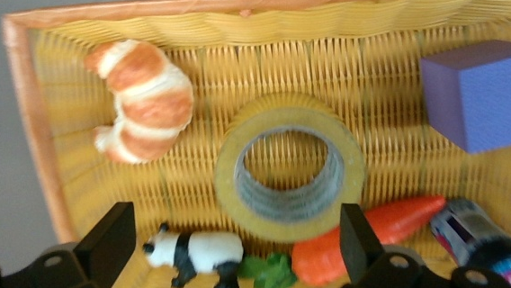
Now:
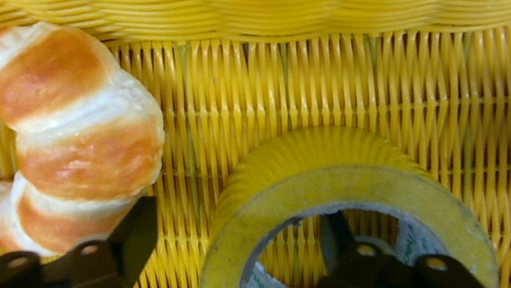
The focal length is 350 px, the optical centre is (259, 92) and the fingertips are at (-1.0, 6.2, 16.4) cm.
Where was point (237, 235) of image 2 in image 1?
[234, 143]
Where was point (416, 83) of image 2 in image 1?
[333, 67]
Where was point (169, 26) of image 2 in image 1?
[194, 39]
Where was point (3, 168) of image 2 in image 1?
[102, 119]
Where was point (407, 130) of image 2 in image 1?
[330, 94]
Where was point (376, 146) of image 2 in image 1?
[307, 100]
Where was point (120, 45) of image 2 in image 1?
[166, 48]
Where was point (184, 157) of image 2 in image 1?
[203, 111]
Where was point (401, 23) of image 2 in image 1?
[321, 34]
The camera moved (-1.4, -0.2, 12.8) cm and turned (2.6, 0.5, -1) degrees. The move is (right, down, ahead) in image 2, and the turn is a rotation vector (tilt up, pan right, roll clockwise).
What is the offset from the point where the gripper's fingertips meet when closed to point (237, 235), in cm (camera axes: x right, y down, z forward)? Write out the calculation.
In image 1: (234, 143)
Lens distortion: small
Without the rotation = (234, 143) rotated by (-2.6, -0.5, 1) degrees = (230, 159)
Shift in y = 159 − 235 = -76 px
Pixels from centre = 159 − 92 = 67 px
Depth = (focal length × move down − pixels from centre × move ahead) / shift = (350 × (-0.2) − 67 × 12.8) / (-76) = (-70 − 857.6) / (-76) = -927.6 / (-76) = 12.2 cm
Right of the camera = (x − centre x) × depth / focal length = (237 − 259) × 12.2 / 350 = -0.8 cm
Down from the camera = (y − centre y) × depth / focal length = (235 − 92) × 12.2 / 350 = 5.0 cm
Offset = (right, down, depth) − fingertips = (-0.8, 5.0, 12.2) − (-1.0, 6.2, 16.4) = (0.2, -1.2, -4.2) cm
Would closing now pinch that exact spot? maybe
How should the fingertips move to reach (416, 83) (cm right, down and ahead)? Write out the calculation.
In image 1: (333, 67)
Lens distortion: small
Without the rotation = (333, 67) rotated by (-2.6, -0.5, 1) degrees = (330, 84)
Shift in x = 330 − 416 = -86 px
Pixels from centre = 330 − 259 = 71 px
Depth = (focal length × move right − pixels from centre × move ahead) / shift = (350 × (-1.4) − 71 × 12.8) / (-86) = (-490 − 908.8) / (-86) = -1398.8 / (-86) = 16.3 cm
Right of the camera = (x − centre x) × depth / focal length = (416 − 259) × 16.3 / 350 = 7.3 cm
Down from the camera = (y − centre y) × depth / focal length = (83 − 92) × 16.3 / 350 = -0.4 cm
Offset = (right, down, depth) − fingertips = (7.3, -0.4, 16.3) − (-1.0, 6.2, 16.4) = (8.3, -6.6, -0.1) cm
Would closing now pinch that exact spot? no
